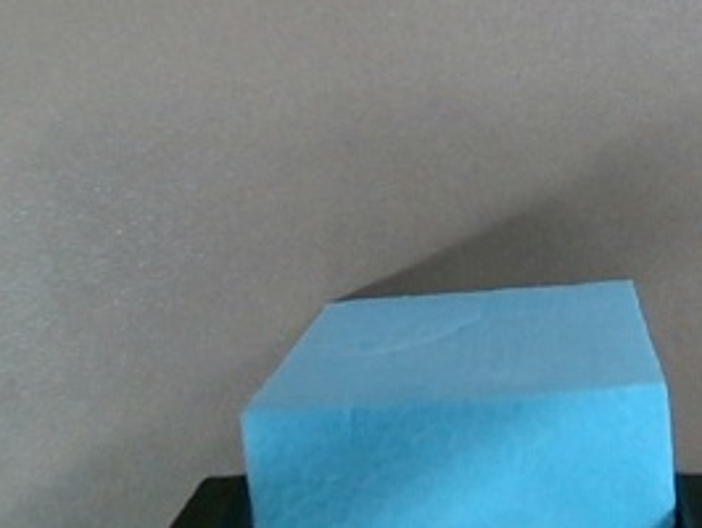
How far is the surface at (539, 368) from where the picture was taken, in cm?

14.8 cm

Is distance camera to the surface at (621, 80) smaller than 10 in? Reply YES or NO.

YES

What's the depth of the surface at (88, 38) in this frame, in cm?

20.3 cm

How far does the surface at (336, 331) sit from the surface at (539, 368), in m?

0.046 m

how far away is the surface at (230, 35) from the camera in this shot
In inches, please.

7.8 in

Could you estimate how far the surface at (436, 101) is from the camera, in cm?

19.3 cm

